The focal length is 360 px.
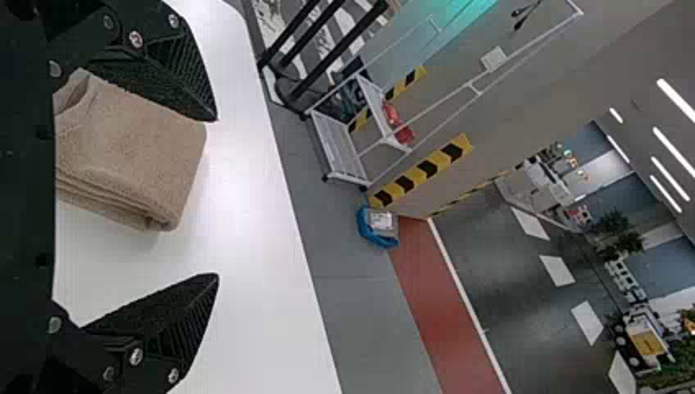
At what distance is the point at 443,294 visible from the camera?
8.736 feet

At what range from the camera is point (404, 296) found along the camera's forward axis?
2.256 metres

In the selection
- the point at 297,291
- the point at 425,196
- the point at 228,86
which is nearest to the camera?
the point at 297,291

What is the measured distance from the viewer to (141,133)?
414 millimetres

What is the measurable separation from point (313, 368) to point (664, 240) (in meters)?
13.835

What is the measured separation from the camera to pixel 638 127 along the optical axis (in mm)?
7670

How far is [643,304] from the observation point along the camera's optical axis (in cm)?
1093.4

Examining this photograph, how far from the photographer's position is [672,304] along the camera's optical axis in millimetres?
10564

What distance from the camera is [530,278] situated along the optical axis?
476.2 cm

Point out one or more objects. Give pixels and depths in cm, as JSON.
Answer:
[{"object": "towel", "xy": [138, 151], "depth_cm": 40.0}]

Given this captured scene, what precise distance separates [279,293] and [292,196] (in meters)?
1.494

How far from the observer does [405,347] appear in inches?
78.21

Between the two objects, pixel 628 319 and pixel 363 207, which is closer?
pixel 363 207

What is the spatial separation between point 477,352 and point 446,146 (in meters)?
1.532

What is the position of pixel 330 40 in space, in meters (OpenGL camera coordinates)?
(-0.243, 1.669, -3.819)

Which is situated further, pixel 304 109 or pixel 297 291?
pixel 304 109

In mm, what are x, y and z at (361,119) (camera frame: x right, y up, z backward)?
(65, 579, -2703)

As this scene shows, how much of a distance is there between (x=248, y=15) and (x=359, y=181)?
5.068 ft
